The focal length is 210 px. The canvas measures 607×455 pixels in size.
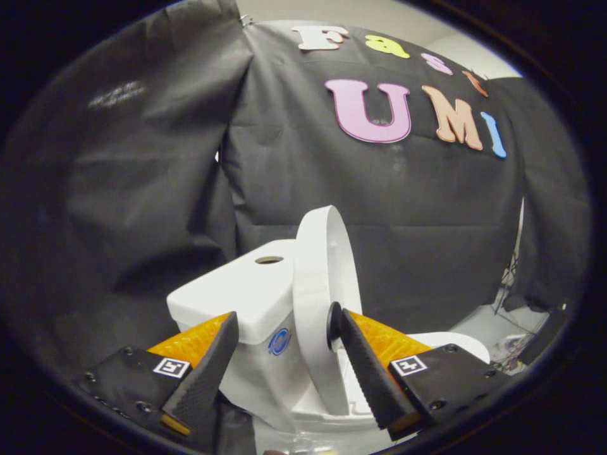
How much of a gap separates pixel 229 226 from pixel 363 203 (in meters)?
0.419

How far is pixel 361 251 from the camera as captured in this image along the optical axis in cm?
67.1

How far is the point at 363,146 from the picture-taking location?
609mm

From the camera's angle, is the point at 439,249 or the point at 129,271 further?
the point at 439,249

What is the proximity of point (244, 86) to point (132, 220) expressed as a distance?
25.88 inches

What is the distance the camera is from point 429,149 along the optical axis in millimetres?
600

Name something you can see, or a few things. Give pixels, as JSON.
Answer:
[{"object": "white tank", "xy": [245, 297]}]

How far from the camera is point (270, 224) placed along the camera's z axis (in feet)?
2.116

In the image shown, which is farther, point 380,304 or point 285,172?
point 380,304

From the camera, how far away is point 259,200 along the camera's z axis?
628 mm

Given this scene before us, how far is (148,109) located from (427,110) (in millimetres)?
859

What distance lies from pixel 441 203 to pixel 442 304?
512 millimetres

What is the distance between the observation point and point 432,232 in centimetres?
65.4

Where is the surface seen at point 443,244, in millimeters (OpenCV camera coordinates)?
(537, 66, 661)

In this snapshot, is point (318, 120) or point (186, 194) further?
point (318, 120)

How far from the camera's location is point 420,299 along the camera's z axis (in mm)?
705

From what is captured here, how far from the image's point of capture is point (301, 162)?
24.53 inches

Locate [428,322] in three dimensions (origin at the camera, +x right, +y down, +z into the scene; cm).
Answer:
(58.4, 49.1, 73.0)
